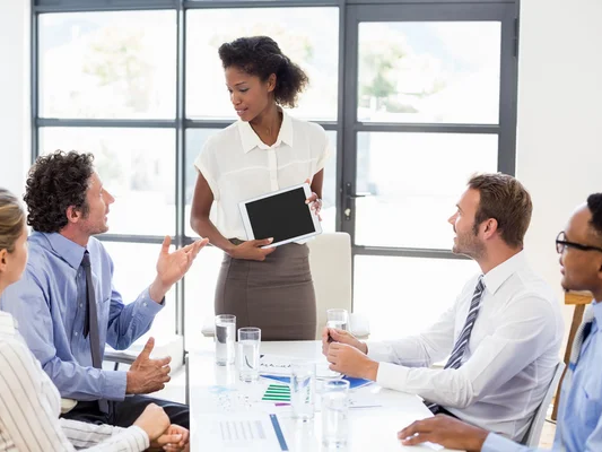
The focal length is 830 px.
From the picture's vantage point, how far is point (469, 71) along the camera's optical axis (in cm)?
516

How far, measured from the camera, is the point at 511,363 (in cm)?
226

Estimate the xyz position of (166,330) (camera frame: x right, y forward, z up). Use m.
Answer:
(-0.90, 5.58, -0.70)

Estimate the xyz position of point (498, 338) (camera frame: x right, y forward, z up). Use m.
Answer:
(0.54, 2.27, -0.31)

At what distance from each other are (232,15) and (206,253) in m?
1.56

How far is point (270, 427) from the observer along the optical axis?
1995 millimetres

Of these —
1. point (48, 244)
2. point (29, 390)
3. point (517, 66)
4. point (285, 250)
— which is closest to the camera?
point (29, 390)

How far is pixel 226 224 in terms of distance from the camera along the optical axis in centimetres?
314

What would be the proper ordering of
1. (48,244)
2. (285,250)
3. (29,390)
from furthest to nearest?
(285,250) → (48,244) → (29,390)

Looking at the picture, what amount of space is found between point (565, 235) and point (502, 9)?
3482mm

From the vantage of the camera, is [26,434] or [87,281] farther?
[87,281]

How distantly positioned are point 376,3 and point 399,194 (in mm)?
1198

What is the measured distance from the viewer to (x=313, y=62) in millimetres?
5293

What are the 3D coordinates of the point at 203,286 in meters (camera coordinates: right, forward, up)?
(-0.65, 5.56, -0.40)

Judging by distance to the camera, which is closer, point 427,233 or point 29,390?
point 29,390

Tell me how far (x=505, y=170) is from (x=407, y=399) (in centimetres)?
316

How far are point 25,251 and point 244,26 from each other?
12.3 ft

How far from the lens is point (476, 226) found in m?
2.49

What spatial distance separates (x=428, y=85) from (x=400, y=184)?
2.12ft

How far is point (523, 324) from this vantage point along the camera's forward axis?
89.5 inches

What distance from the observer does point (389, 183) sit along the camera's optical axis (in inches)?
209

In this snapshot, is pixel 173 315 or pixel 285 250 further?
pixel 173 315

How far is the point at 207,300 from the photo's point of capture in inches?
219
